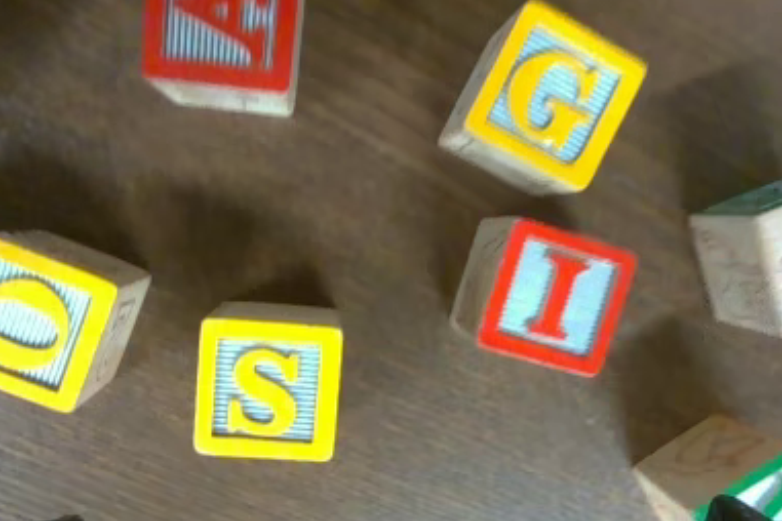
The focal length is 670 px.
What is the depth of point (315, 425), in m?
0.149
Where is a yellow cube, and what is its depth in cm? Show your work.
Position in the image: (271, 345)
Opposite edges: (197, 377), (337, 386)
Span in pixels = √((337 − 197)² + (386 − 377)²) = 140 px
Real span ≈ 3.1 cm
Distance = focal length × real span / span in pixels = 670 × 3.1 / 140 = 14.8 cm
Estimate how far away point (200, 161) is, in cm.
17.2
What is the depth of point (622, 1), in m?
0.177
